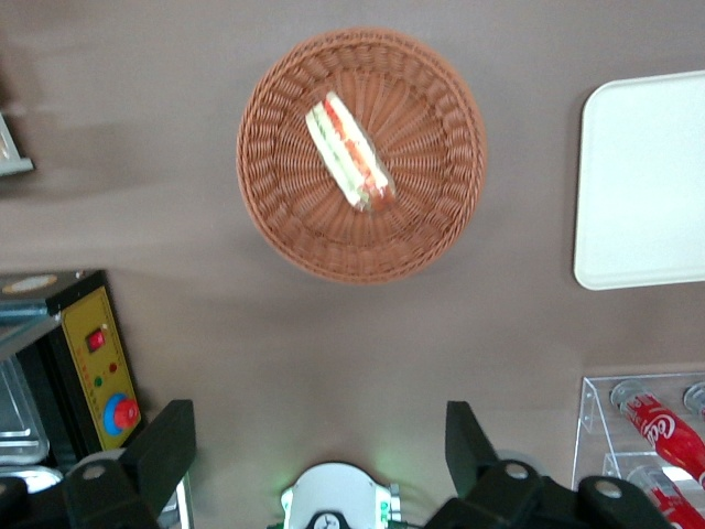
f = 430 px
lateral and vertical end effector move to the woven basket at (416, 110) (millimetres; positive means left and down):
[-89, -184]
jaw tips to the woven basket at (416, 110) forward along the approach axis (millimetres):
388
